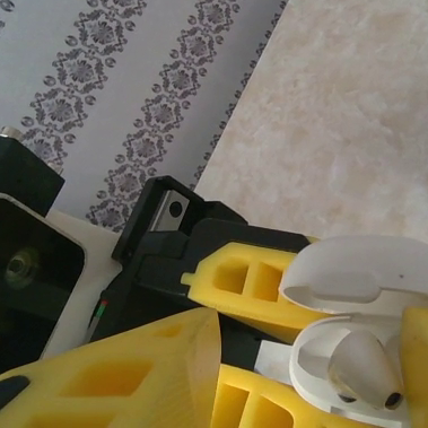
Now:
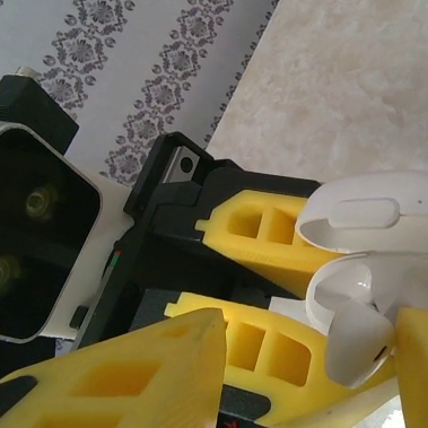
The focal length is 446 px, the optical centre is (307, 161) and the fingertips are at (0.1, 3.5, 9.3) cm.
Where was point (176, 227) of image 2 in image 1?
[162, 280]
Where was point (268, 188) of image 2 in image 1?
[254, 240]
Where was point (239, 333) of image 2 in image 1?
[223, 396]
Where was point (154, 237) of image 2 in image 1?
[140, 288]
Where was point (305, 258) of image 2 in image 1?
[290, 315]
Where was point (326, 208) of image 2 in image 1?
[309, 275]
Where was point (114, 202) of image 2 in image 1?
[101, 251]
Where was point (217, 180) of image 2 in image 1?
[203, 231]
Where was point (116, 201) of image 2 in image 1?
[104, 249]
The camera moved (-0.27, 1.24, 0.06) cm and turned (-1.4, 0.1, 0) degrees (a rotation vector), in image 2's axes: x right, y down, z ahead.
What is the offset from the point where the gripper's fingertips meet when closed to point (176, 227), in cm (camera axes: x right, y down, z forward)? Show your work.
Match in image 1: (162, 280)
Lens distortion: small
Corrected for the turn = (162, 280) rotated by (1.4, -0.1, 0) degrees = (162, 268)
Parallax in y = 268 - 227 = 41 px
Pixels from centre = 268 - 161 = 107 px
Depth = (focal length · move down - pixels from centre · move ahead) / parallax = (446 · 1.24 - 107 · 0.06) / 41 = (553.04 - 6.42) / 41 = 546.62 / 41 = 13.3 cm
Right of the camera = (x - centre x) · depth / focal length = (176 - 307) · 13.3 / 446 = -3.9 cm
Down from the camera = (y - centre y) · depth / focal length = (227 - 161) · 13.3 / 446 = 2.0 cm
Offset = (right, down, depth) - fingertips = (-3.9, 2.0, 13.3) - (0.1, 3.5, 9.3) = (-4.0, -1.5, 4.0) cm
Between the fingers? no
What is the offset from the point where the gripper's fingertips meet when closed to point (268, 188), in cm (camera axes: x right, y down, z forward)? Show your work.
Match in image 1: (254, 240)
Lens distortion: small
Corrected for the turn = (254, 240) rotated by (1.4, -0.1, 0) degrees = (253, 229)
Parallax in y = 229 - 188 = 41 px
Pixels from centre = 229 - 161 = 68 px
Depth = (focal length · move down - pixels from centre · move ahead) / parallax = (446 · 1.24 - 68 · 0.06) / 41 = (553.04 - 4.08) / 41 = 548.96 / 41 = 13.4 cm
Right of the camera = (x - centre x) · depth / focal length = (268 - 307) · 13.4 / 446 = -1.2 cm
Down from the camera = (y - centre y) · depth / focal length = (188 - 161) · 13.4 / 446 = 0.8 cm
Offset = (right, down, depth) - fingertips = (-1.2, 0.8, 13.4) - (0.1, 3.5, 9.3) = (-1.3, -2.7, 4.1) cm
Between the fingers? no
